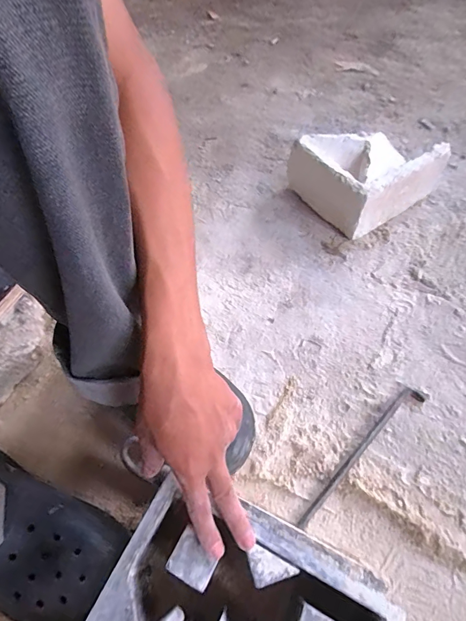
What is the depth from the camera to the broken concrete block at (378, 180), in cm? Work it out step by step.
Edges: (286, 167), (447, 163)
Real span across the line of sight ≈ 27.6 cm
Span in pixels = √((447 − 286)² + (167 − 163)²) = 161 px
Focal length ≈ 390 px
Distance from the camera = focal length × real span / span in pixels = 390 × 27.6 / 161 = 66.9 cm
